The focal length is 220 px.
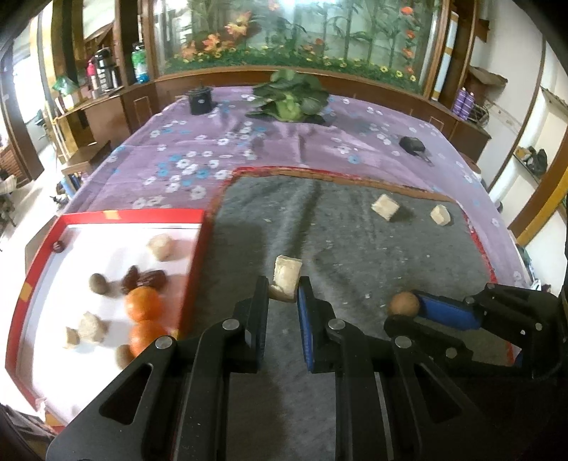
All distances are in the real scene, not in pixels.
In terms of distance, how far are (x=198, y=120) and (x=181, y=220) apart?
325 mm

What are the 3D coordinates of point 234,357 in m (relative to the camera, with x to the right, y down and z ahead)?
(-0.016, 0.043, 0.065)

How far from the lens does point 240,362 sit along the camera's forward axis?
0.07 m

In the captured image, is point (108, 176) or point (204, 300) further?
point (108, 176)

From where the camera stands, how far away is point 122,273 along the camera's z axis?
17.8cm

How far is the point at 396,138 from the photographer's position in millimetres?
427

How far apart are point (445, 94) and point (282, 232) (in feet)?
5.68

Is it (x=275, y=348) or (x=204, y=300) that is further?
(x=204, y=300)

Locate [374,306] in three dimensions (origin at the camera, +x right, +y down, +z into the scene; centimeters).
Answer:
(8.6, 7.0, 18.2)

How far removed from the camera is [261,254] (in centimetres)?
21.1

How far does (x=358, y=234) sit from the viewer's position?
236 millimetres

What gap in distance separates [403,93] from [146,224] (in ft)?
4.88

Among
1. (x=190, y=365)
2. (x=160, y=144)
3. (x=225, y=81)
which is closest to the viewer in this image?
(x=190, y=365)

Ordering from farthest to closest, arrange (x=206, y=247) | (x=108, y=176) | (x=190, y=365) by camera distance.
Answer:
1. (x=108, y=176)
2. (x=206, y=247)
3. (x=190, y=365)

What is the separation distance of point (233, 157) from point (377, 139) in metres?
0.31

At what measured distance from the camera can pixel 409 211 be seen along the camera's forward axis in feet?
0.87

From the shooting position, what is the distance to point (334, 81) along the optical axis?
1020 mm

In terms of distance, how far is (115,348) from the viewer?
0.420 ft

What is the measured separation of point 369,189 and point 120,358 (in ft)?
1.09

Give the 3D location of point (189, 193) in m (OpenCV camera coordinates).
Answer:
(-0.121, -0.050, 0.268)

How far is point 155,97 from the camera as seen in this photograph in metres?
1.05

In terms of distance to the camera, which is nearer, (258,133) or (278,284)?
(278,284)

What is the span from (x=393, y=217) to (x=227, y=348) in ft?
0.84
